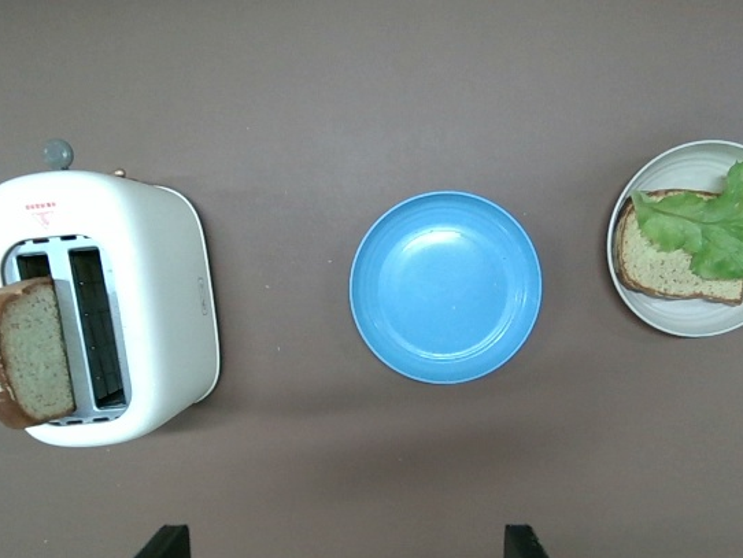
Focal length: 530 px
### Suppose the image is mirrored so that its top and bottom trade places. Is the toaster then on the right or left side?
left

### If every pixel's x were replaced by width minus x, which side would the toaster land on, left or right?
right

